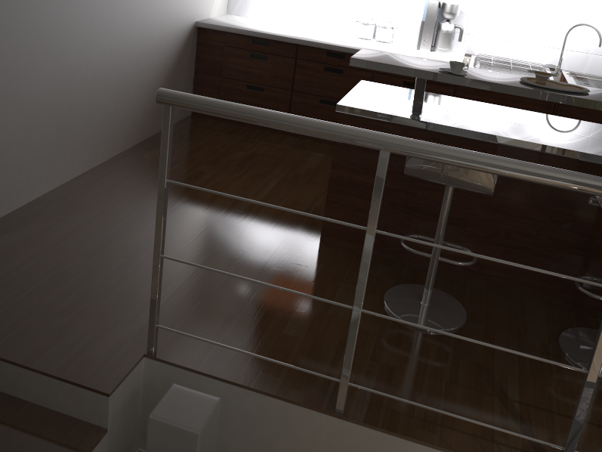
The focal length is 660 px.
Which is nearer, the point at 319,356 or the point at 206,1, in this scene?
the point at 319,356

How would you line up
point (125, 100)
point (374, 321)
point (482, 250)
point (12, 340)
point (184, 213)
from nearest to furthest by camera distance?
point (12, 340) → point (374, 321) → point (482, 250) → point (184, 213) → point (125, 100)

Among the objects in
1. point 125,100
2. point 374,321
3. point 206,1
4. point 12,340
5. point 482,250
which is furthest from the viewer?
point 206,1

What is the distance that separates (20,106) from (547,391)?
2.80m

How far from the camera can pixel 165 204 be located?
238 cm

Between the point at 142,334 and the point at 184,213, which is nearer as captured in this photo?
the point at 142,334

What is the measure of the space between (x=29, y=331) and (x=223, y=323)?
767mm

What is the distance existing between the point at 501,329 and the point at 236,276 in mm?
1382

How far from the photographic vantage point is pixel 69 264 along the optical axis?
3129mm

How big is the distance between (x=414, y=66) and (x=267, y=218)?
1.30 m

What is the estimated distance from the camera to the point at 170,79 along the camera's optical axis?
495 cm

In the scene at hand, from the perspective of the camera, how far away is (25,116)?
3406 mm

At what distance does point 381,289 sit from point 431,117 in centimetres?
89

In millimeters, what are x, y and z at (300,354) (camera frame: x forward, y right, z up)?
(2762, -4, -510)

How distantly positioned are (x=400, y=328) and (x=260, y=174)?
5.91ft

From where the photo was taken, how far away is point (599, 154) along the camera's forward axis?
3101 mm

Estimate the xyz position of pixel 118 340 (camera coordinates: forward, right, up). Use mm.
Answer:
(2681, -721, -445)

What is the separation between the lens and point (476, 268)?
138 inches

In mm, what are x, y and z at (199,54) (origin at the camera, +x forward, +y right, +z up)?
(5273, -836, 1402)

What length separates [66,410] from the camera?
8.20ft

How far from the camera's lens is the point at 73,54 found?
3.66 meters

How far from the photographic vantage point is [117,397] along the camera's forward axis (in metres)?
2.49

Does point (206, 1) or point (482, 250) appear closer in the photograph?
point (482, 250)
